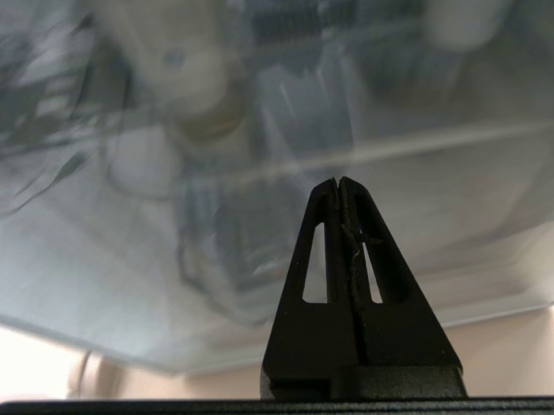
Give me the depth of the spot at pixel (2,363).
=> Somewhere near 408 mm.
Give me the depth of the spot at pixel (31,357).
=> Somewhere near 406 mm.
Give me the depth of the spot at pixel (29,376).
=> Somewhere near 395 mm.
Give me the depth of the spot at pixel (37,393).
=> Somewhere near 387 mm.
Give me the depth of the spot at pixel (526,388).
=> Somewhere near 310 mm.
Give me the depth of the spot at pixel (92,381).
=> Somewhere near 381 mm.
